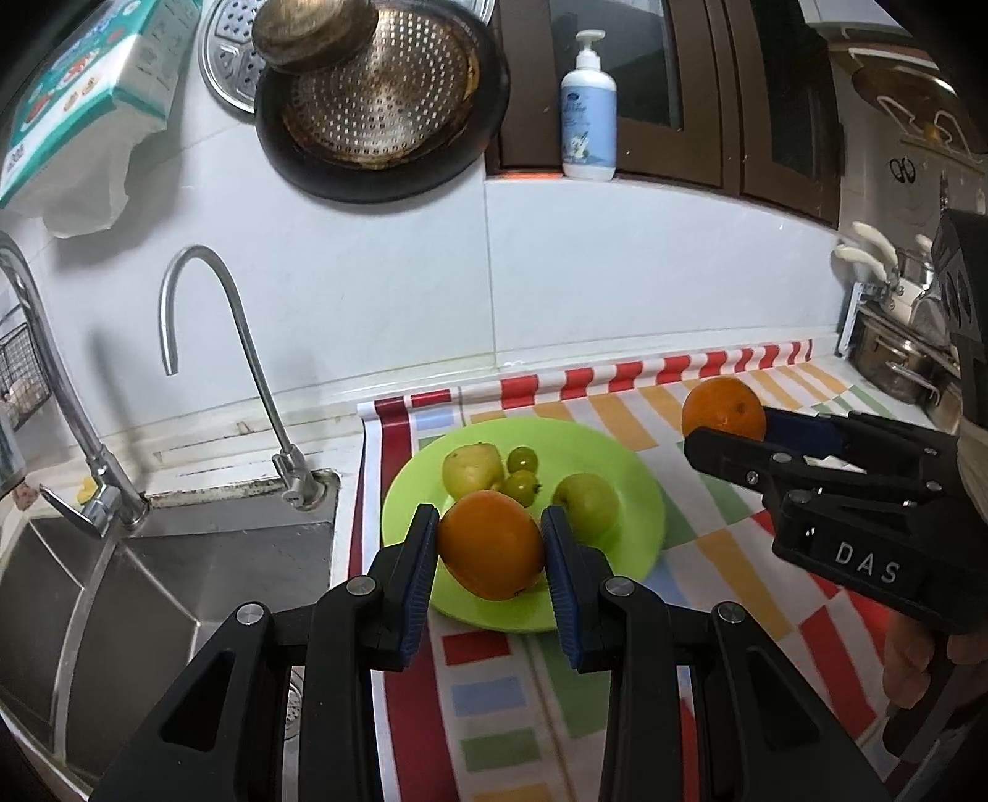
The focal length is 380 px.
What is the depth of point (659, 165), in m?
0.381
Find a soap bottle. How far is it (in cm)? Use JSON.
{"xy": [588, 118], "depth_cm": 29.0}
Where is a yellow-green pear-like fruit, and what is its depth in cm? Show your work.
Location: (473, 471)
Endpoints: (441, 478), (502, 462)
Span in pixels = √((502 - 441)² + (478 - 462)²) = 63 px
Real span ≈ 4.9 cm
Distance = focal length · real span / span in pixels = 380 · 4.9 / 63 = 29.6 cm
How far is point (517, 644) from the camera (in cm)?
20.9
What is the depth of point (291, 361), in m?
0.366
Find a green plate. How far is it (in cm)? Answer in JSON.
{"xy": [643, 494], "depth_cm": 28.6}
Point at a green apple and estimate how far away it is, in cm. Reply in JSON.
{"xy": [587, 506], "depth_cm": 24.7}
